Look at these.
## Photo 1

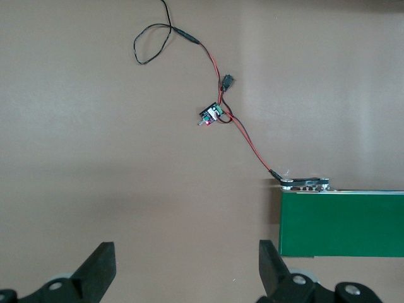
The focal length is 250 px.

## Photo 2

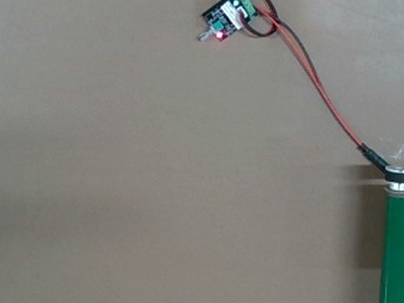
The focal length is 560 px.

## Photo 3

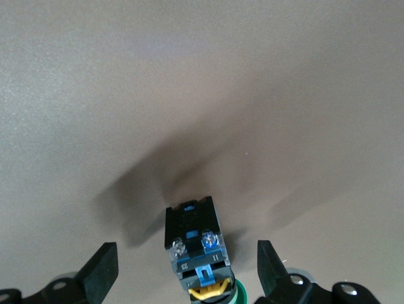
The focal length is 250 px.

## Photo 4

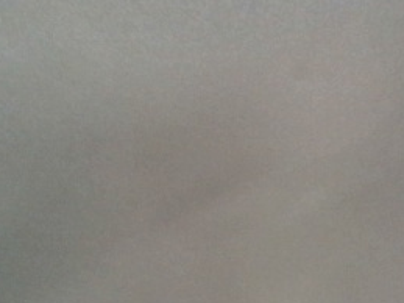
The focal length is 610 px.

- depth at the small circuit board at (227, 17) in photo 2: 575mm.
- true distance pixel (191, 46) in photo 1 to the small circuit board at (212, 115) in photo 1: 170mm.
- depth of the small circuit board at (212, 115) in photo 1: 585mm.
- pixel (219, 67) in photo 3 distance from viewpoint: 120mm.
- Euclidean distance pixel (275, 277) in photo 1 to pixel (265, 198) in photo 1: 518mm.
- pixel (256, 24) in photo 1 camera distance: 577mm.
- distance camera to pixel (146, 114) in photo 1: 594mm.
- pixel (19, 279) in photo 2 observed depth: 631mm.
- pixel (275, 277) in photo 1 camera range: 116mm.
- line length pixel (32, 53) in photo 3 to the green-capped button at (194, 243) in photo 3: 114mm.
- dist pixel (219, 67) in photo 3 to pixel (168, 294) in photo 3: 161mm.
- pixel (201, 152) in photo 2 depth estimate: 610mm.
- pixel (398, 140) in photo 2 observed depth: 610mm.
